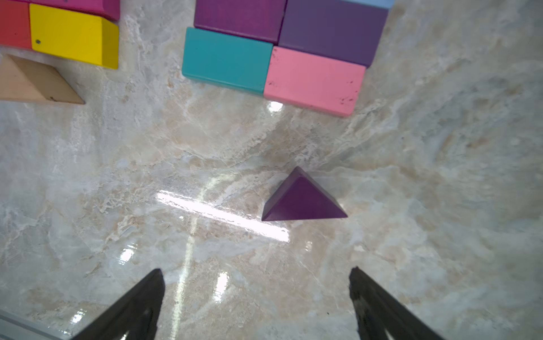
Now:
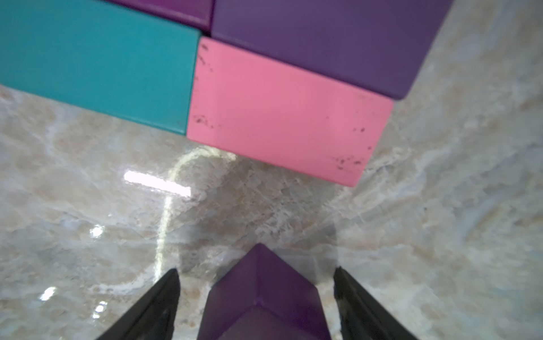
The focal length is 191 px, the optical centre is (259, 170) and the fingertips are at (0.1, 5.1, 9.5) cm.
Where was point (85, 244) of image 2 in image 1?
[192, 172]
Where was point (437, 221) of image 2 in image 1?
[412, 147]
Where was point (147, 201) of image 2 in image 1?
[232, 141]
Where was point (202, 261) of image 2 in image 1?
[261, 182]
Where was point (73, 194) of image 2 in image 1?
[191, 139]
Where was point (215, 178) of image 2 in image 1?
[272, 124]
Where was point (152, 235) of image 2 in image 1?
[232, 164]
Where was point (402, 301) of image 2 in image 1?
[400, 213]
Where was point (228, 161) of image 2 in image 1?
[279, 114]
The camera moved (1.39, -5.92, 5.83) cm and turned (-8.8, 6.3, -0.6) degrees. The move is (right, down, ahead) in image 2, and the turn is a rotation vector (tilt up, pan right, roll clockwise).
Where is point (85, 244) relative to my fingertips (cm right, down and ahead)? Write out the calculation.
Match in image 1: (192, 172)
Lens distortion: small
Without the rotation = (192, 172) rotated by (8.8, -6.3, 0.6) degrees = (167, 141)
Disparity in y = 141 − 244 = -103 px
Pixels from centre = 141 − 170 = -29 px
Depth = (focal length × move down − pixels from centre × move ahead) / disparity = (191 × (-5.92) − (-29) × 5.83) / (-103) = (-1130.72 − (-169.07)) / (-103) = -961.65 / (-103) = 9.3 cm
Right of the camera ≈ -8.5 cm
Down from the camera ≈ 3.4 cm
From the fingertips = (right, down, depth) − fingertips = (-8.5, 3.4, 9.3) − (0.1, 5.1, 9.5) = (-8.6, -1.7, -0.2) cm
Between the fingers? no
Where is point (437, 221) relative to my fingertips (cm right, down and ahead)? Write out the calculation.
Match in image 1: (412, 147)
Lens distortion: small
Without the rotation = (412, 147) rotated by (8.8, -6.3, 0.6) degrees = (384, 121)
Disparity in y = 121 − 221 = -100 px
Pixels from centre = 121 − 170 = -49 px
Depth = (focal length × move down − pixels from centre × move ahead) / disparity = (191 × (-5.92) − (-49) × 5.83) / (-100) = (-1130.72 − (-285.67)) / (-100) = -845.05 / (-100) = 8.5 cm
Right of the camera ≈ 8.0 cm
Down from the camera ≈ 2.1 cm
From the fingertips = (right, down, depth) − fingertips = (8.0, 2.1, 8.5) − (0.1, 5.1, 9.5) = (7.9, -3.0, -1.0) cm
Between the fingers? no
